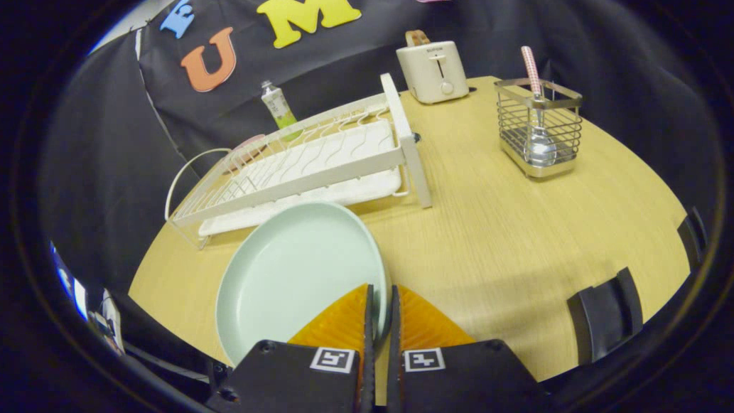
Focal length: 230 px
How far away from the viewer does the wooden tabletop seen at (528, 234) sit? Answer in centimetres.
16.6 centimetres
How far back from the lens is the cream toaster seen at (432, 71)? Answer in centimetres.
39.4 centimetres
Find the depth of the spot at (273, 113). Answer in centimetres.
55.0 centimetres
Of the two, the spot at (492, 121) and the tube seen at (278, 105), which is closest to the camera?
the spot at (492, 121)
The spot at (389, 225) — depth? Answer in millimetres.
240 millimetres
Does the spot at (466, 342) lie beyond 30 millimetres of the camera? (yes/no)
yes
